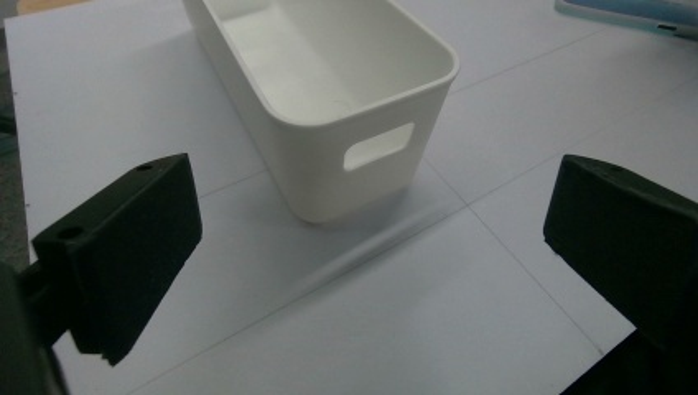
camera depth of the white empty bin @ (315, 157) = 16.3 centimeters
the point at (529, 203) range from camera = 24.0 centimeters
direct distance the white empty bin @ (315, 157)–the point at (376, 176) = 5.3 centimeters
